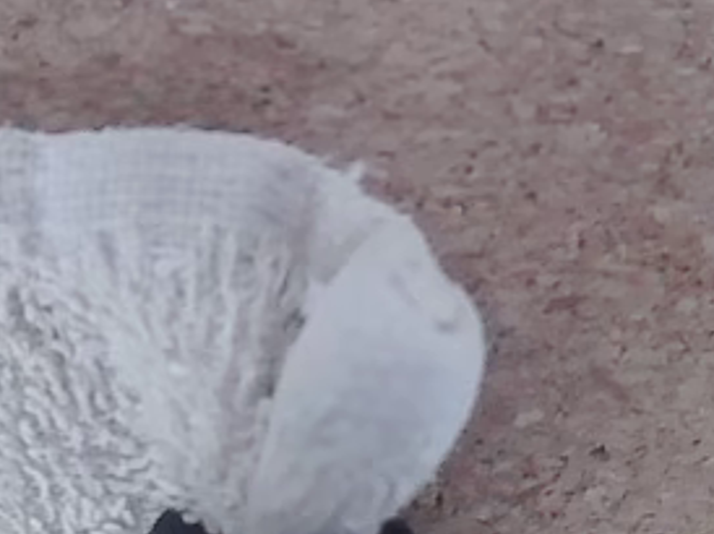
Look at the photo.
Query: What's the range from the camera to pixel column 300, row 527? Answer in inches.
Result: Somewhere near 3.8in.
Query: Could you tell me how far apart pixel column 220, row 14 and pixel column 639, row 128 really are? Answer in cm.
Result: It's about 3.0cm.
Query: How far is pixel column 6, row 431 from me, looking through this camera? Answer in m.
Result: I'd say 0.100m.
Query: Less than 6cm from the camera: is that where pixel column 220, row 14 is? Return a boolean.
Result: false
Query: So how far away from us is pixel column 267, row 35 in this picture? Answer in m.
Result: Roughly 0.097m.
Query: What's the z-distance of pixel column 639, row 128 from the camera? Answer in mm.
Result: The depth is 98mm.
